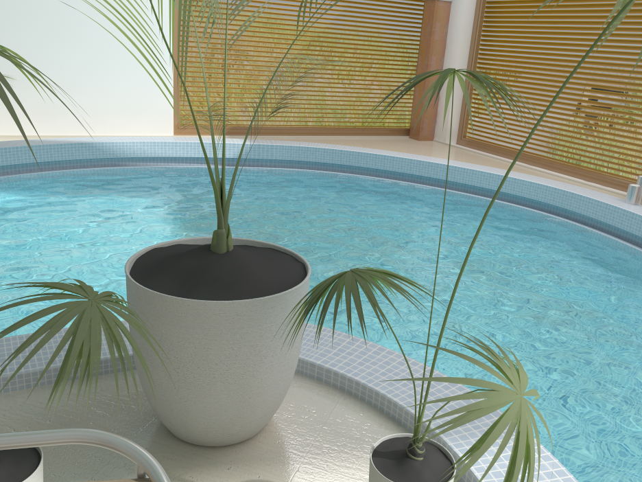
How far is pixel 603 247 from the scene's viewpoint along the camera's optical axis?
19.5 ft

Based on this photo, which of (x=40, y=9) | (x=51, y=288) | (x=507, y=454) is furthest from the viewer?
(x=40, y=9)

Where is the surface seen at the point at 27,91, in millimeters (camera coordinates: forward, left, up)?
(7725, 3692, 1878)

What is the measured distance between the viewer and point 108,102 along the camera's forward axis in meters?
8.18

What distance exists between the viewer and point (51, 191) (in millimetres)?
6419

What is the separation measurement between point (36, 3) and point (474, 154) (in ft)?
20.5

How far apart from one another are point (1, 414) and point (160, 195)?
4.45 meters

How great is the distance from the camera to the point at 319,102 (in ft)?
51.5

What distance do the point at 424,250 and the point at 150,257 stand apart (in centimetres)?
353

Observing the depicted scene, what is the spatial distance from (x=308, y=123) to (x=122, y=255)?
11.7m

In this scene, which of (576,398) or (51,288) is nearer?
(51,288)

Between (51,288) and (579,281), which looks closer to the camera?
(51,288)

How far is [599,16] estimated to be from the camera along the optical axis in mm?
7725

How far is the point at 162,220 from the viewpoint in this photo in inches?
226

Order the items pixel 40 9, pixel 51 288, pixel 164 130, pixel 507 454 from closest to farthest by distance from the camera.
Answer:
pixel 51 288 < pixel 507 454 < pixel 40 9 < pixel 164 130

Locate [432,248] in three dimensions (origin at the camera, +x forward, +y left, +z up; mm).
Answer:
(5520, -1014, -66)

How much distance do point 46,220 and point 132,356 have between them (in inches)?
130

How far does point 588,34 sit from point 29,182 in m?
7.10

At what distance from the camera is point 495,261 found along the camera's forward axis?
17.3ft

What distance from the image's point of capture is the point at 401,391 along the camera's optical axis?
254 centimetres

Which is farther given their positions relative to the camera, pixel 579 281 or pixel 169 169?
pixel 169 169

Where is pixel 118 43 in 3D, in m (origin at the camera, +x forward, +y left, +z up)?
(8.01, 2.65, 2.58)

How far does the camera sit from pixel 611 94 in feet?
25.3
